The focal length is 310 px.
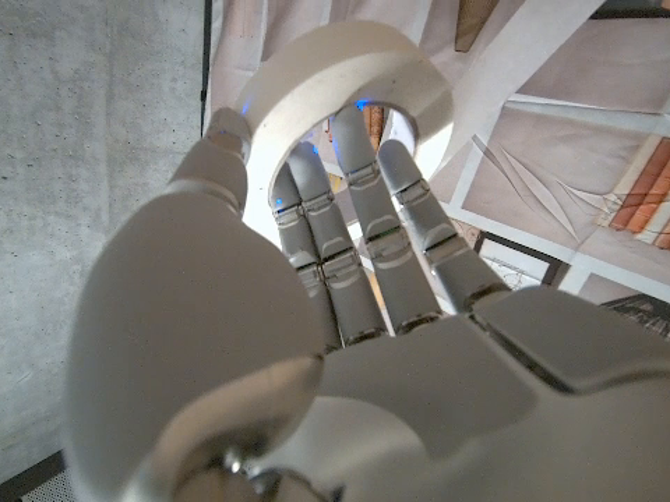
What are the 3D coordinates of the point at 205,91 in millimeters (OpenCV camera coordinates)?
(-351, -395, 822)

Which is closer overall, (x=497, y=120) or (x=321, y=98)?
(x=321, y=98)

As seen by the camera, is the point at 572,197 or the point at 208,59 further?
the point at 208,59

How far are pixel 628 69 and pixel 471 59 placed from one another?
0.564 feet

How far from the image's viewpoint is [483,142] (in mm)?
473

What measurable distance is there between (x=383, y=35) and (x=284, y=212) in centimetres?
7.3

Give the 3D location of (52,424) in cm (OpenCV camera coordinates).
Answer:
(-101.2, 57.1, 99.2)

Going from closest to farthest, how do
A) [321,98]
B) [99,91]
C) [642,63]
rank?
[321,98] → [642,63] → [99,91]

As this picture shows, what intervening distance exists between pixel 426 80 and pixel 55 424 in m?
1.501

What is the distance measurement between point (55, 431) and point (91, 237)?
72.8cm

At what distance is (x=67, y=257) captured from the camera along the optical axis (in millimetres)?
821

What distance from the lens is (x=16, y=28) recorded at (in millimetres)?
595

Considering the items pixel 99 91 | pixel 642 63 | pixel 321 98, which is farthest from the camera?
pixel 99 91

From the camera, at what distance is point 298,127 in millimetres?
125

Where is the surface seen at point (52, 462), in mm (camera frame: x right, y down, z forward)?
(-1049, 721, 1024)

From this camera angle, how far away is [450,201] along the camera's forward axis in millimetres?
506

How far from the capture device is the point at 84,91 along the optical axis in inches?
28.27

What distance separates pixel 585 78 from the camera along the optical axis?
407 millimetres

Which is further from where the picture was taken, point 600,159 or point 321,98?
point 600,159

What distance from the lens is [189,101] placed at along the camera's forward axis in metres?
0.921

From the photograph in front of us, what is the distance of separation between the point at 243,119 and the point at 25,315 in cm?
110.4

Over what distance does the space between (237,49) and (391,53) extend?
76.9 cm

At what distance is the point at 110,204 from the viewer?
33.75 inches
